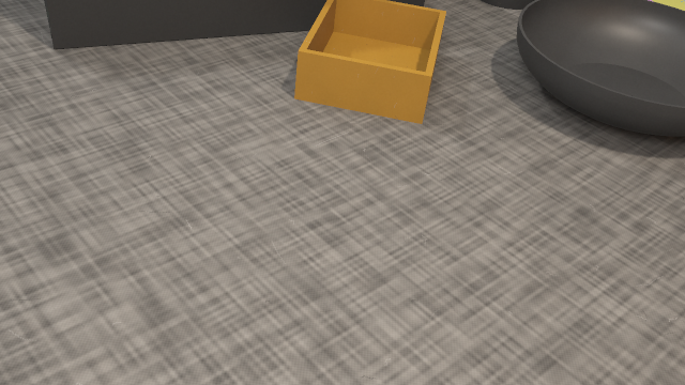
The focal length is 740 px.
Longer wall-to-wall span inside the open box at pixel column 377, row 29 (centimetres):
7.9 centimetres
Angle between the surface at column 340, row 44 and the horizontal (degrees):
0°
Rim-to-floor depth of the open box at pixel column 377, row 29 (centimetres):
2.5 centimetres
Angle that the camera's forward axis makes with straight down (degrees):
53°
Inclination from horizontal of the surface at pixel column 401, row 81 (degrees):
90°
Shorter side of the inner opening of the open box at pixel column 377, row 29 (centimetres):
6.3 centimetres
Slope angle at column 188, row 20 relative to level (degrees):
90°
